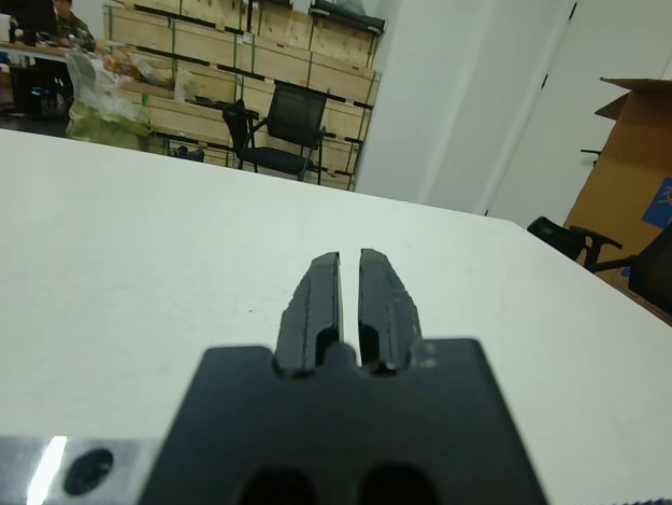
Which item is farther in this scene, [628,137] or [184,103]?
[184,103]

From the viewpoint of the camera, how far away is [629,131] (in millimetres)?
1333

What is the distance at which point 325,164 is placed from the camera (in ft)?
8.320

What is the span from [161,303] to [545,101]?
8.564 ft

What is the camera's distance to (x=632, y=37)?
1.525m

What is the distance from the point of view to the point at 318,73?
2.269 m

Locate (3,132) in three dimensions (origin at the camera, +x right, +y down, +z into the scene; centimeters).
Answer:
(-48.8, -17.6, 47.9)

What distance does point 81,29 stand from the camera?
268.7 cm

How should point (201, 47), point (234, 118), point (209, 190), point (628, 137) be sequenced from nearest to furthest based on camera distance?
point (209, 190), point (628, 137), point (234, 118), point (201, 47)

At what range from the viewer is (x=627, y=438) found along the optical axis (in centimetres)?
18.7

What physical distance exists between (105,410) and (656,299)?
1.379 meters

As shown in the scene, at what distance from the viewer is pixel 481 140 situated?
2.369m

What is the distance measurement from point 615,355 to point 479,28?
2454mm

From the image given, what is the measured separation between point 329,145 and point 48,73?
268.0 centimetres

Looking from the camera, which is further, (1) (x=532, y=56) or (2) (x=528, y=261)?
(1) (x=532, y=56)

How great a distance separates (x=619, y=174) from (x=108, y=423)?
6.135 ft

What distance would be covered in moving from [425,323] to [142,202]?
32.2cm

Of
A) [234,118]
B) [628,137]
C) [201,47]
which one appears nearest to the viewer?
[628,137]

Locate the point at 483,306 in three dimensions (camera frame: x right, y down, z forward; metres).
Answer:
(0.145, 0.053, 0.305)

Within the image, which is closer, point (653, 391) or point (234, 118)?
point (653, 391)

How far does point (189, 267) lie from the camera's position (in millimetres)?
266

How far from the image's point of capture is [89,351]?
17.5 cm

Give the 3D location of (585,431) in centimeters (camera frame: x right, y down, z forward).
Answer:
(15.8, 11.3, 18.7)
